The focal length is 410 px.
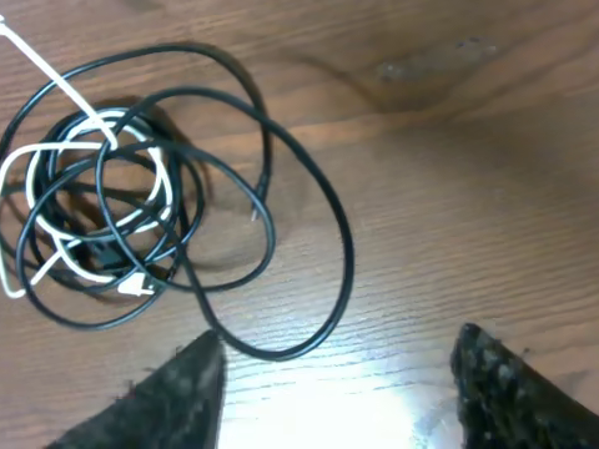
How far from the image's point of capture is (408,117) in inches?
10.69

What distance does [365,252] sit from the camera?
27.3 cm

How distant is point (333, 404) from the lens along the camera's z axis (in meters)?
0.274

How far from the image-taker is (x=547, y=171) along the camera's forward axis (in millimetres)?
257

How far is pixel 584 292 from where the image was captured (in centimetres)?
25.1

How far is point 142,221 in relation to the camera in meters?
0.288

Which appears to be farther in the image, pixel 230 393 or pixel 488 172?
pixel 230 393

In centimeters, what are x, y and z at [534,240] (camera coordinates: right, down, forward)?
(15.7, 1.0, 25.7)

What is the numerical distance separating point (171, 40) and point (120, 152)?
3.54 inches

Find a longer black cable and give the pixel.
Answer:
(342, 251)

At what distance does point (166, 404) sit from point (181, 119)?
249 mm

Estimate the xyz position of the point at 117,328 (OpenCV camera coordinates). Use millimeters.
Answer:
(-128, 74, 298)

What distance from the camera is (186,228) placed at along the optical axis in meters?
0.292

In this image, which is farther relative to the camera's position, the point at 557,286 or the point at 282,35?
the point at 282,35

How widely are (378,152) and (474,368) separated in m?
0.207

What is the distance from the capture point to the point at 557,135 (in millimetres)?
256

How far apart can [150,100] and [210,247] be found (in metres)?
0.113
